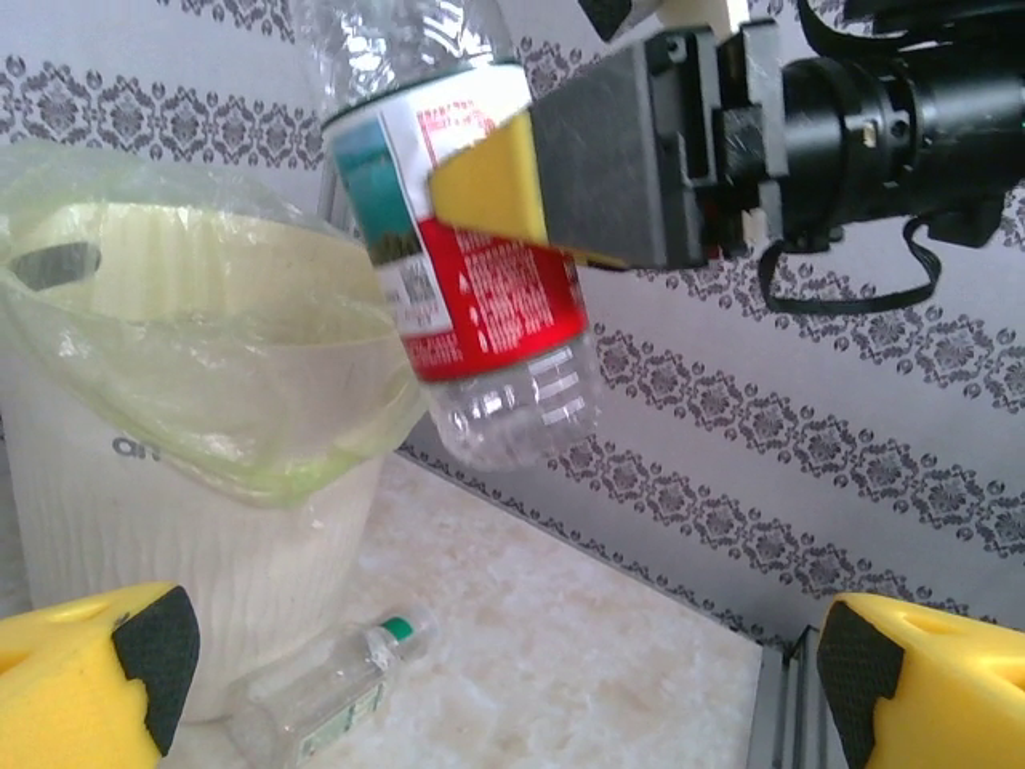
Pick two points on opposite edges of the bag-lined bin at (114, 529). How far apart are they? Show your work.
Real span ~ 41.6 cm
Edge pixels: (212, 169), (212, 718)
Span in pixels = 718 - 169 = 549 px
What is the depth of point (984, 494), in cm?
59.3
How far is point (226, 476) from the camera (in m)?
0.328
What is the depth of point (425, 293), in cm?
19.9
